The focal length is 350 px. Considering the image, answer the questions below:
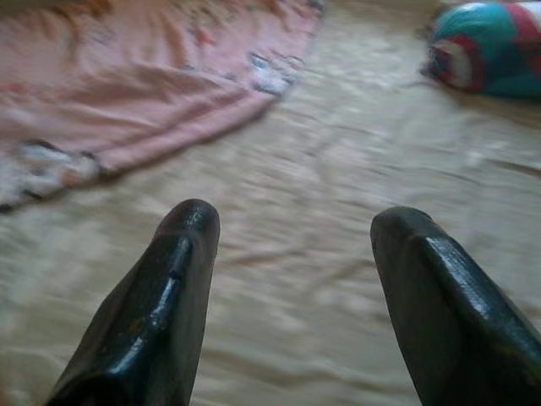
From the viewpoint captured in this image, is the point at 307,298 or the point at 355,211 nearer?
the point at 307,298

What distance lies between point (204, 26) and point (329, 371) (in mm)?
850

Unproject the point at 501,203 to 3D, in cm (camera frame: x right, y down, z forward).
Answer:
(39.5, 0.0, 56.8)

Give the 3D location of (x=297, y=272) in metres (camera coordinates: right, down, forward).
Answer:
(0.035, 0.087, 0.426)

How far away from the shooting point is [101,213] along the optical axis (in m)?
0.444

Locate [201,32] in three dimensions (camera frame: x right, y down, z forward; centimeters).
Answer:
(-17.0, -42.7, 84.3)

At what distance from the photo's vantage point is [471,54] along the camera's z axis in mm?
760

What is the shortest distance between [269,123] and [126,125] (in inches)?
9.91

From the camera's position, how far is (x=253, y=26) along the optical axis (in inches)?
35.98

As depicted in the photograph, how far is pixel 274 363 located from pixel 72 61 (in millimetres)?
660

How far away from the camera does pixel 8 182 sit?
1.423 feet

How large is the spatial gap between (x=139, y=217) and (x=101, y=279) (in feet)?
0.317

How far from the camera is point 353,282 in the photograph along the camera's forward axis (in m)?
0.423

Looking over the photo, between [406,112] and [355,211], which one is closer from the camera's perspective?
[355,211]

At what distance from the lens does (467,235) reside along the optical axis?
1.654ft

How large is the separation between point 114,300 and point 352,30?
3.758ft

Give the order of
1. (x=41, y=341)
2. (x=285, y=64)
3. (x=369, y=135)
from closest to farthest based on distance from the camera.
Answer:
(x=41, y=341) → (x=369, y=135) → (x=285, y=64)

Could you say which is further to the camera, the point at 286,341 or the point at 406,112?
the point at 406,112

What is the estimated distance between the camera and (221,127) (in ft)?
1.937

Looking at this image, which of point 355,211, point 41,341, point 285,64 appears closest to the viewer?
point 41,341

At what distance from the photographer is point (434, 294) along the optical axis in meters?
0.065

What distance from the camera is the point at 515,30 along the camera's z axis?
72.7 centimetres

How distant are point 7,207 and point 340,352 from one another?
43.4cm
